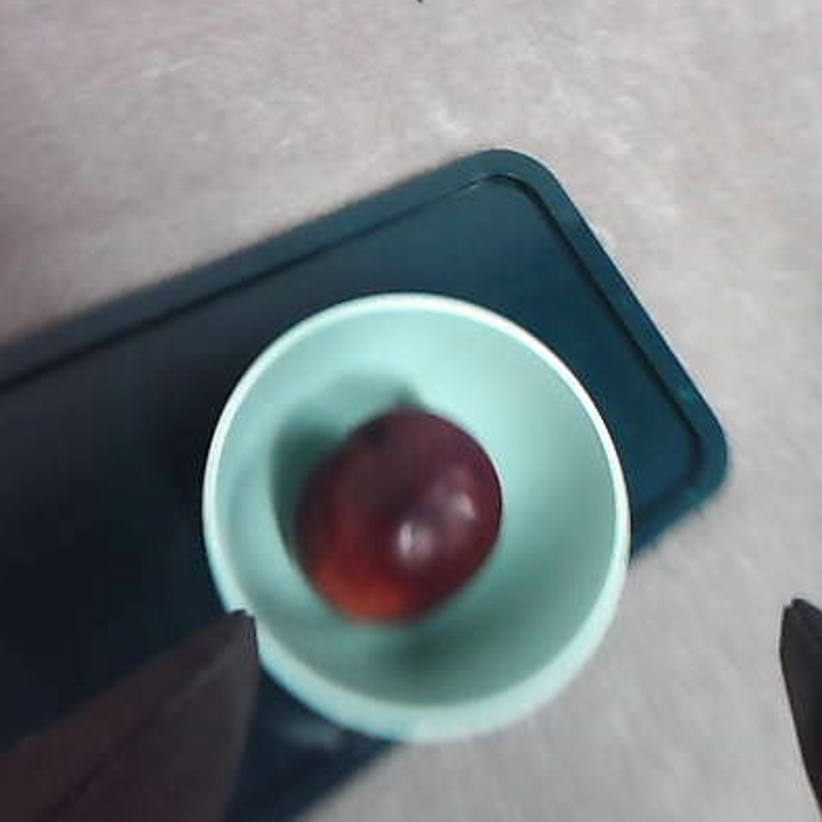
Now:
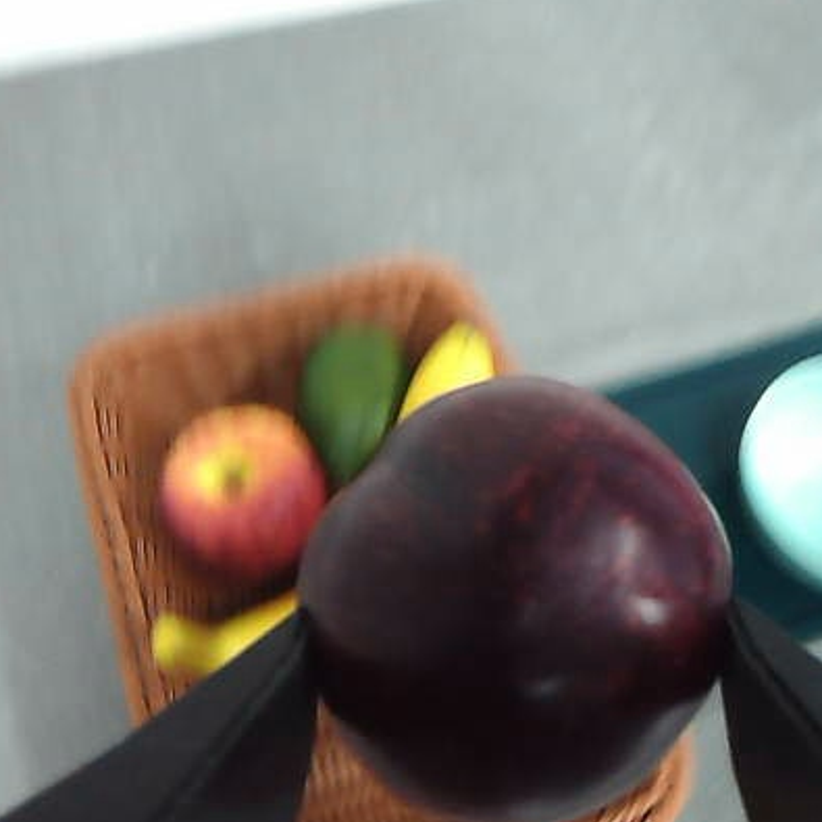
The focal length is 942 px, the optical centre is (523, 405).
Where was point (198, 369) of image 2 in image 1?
out of view
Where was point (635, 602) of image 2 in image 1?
moved
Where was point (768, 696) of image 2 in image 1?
on the gripper
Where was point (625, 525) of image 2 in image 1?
moved
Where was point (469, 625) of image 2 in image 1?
moved
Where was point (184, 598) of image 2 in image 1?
out of view
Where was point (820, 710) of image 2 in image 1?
on the gripper
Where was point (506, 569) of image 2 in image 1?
moved
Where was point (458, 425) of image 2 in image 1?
moved
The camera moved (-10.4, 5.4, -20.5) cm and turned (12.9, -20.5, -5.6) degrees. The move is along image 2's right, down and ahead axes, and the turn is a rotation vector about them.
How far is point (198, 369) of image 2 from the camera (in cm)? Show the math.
Same point in image 1: out of view, so can't triangulate
Estimated depth: about 46.4 cm
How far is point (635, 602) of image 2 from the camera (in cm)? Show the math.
Same point in image 1: it moved, so can't triangulate
Estimated depth: about 10.1 cm
